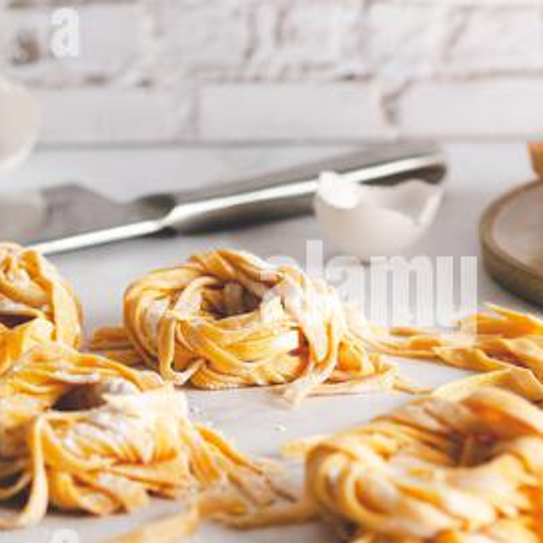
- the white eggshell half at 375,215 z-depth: 90.0 cm
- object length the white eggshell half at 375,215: 5.0 cm
